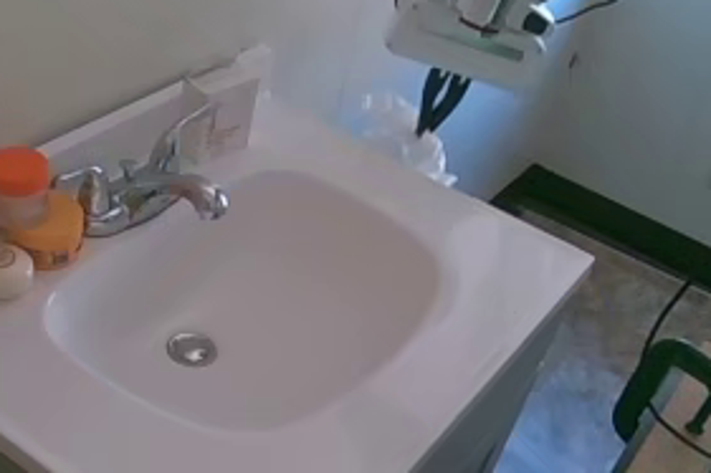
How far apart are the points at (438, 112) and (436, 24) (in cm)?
11.9
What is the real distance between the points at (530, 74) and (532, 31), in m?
0.061
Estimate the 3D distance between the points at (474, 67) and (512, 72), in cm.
4.8
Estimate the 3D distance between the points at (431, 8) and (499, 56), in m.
0.107
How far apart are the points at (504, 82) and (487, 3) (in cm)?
11.7
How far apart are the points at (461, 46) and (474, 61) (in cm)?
2.6
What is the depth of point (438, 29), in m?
1.202
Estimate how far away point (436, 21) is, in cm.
119.7
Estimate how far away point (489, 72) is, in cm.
122.9
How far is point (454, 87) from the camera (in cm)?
125.2
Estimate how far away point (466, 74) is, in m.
1.235
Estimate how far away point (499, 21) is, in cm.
116.8
